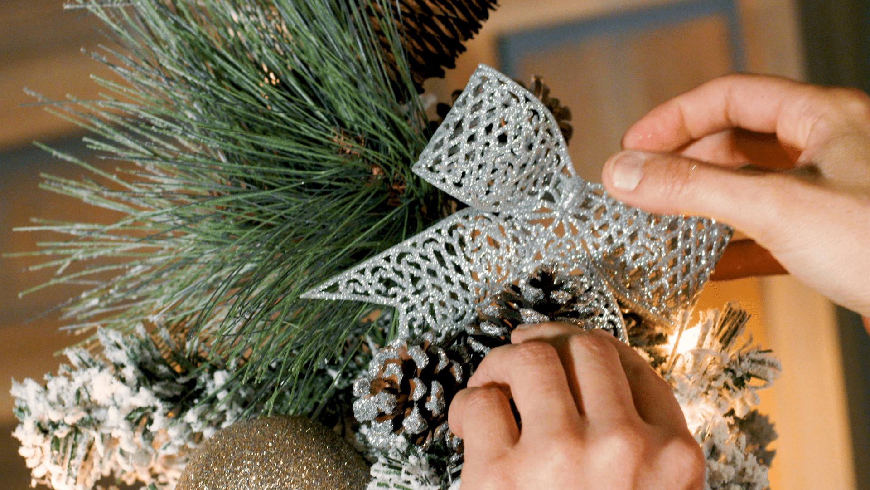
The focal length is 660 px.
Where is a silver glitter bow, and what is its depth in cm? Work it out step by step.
Position in the image: (528, 225)
Edges: (309, 291), (723, 246)
Apparent size = sqrt((723 - 309)^2 + (291 - 246)^2) = 416 px
True size ≈ 14.5 cm
Depth = focal length * true size / apparent size = 660 * 14.5 / 416 = 23.0 cm
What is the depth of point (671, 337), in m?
0.25
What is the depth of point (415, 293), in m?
0.23
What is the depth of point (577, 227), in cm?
22.8
